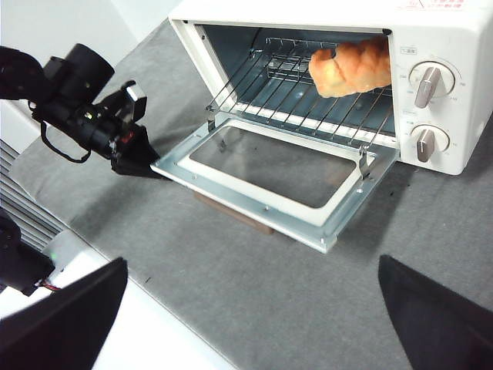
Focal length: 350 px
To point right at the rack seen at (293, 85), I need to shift 5.9 cm right and 2.2 cm up.
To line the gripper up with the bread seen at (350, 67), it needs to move 10.2 cm right.
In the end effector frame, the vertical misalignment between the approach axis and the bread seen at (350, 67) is 5.4 cm up.
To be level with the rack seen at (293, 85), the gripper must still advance 42.1 cm.
